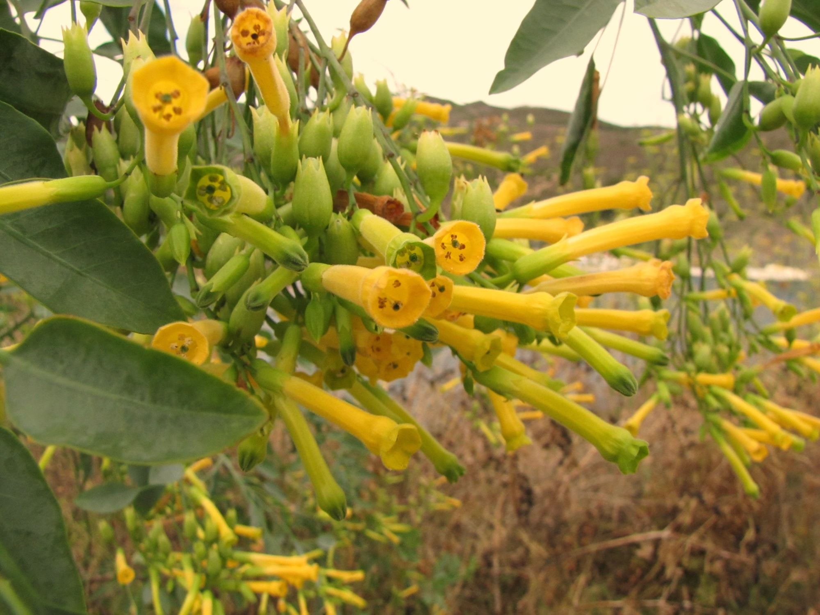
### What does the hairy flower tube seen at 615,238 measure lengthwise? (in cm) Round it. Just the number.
4

